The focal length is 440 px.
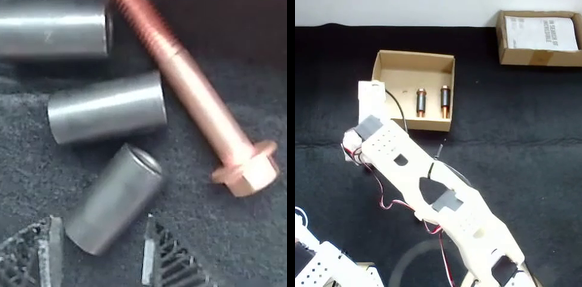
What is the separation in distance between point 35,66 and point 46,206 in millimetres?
51

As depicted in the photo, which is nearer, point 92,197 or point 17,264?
point 17,264

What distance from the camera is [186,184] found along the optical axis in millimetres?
157

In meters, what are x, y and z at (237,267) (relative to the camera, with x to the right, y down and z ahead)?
(0.033, 0.044, 0.161)

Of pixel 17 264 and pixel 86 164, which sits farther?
pixel 86 164

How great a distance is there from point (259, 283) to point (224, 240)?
0.019 metres

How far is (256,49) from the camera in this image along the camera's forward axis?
0.477ft

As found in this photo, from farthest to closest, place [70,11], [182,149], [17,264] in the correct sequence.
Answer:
[182,149] > [70,11] > [17,264]

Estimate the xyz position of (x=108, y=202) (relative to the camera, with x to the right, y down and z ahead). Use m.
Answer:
(-0.011, 0.019, 0.141)

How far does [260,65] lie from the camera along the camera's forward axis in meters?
0.146

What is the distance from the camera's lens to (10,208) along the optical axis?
0.159 metres

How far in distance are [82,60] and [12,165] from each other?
4.9 cm

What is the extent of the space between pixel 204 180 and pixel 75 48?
0.205 ft

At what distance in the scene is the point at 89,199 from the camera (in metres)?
0.145

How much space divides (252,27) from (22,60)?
72 millimetres

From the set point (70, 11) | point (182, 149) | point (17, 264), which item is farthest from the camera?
point (182, 149)

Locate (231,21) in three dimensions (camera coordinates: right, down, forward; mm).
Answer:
(26, -37, 144)

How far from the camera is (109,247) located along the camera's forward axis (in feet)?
0.497

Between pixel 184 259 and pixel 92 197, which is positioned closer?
pixel 184 259

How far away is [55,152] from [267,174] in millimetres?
70

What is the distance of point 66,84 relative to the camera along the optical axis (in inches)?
5.97

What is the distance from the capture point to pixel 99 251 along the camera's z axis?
5.86 inches

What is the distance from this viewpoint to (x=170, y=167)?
15.6cm
